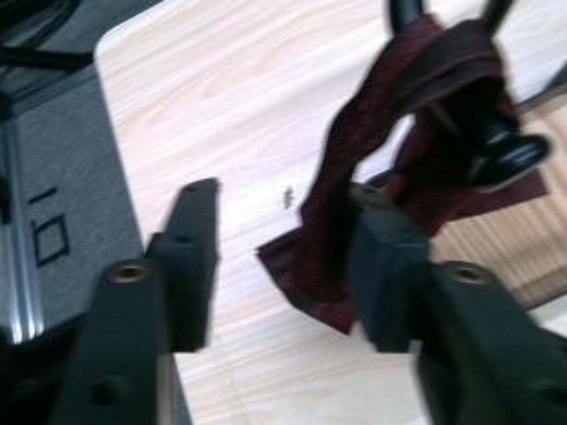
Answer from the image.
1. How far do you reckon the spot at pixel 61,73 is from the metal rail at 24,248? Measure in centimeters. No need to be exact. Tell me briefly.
About 56 centimeters, straight-line.
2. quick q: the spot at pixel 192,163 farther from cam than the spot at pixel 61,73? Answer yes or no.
no
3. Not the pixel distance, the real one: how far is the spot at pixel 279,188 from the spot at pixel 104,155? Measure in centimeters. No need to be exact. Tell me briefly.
Roughly 95 centimeters.
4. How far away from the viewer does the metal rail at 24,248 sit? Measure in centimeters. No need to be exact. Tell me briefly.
That's 105 centimeters.
